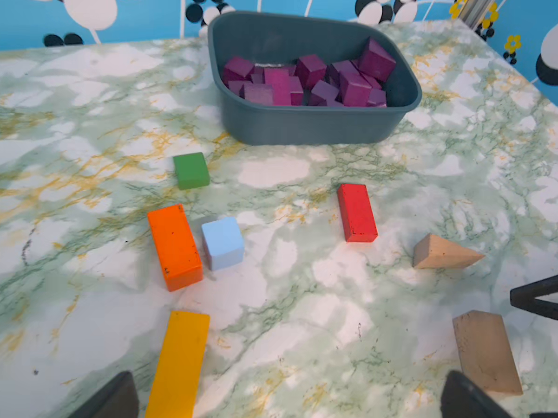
range to the yellow bar at x=172, y=388: 21 cm
depth of the spot at x=236, y=108: 31 cm
the spot at x=465, y=94 z-depth: 51 cm
depth at the spot at x=476, y=216: 37 cm
straight-line distance the yellow bar at x=172, y=388 to the spot at x=20, y=11: 42 cm
the spot at x=20, y=11 or the spot at x=541, y=344 nearer camera: The spot at x=541, y=344
camera range to the spot at x=332, y=302: 28 cm
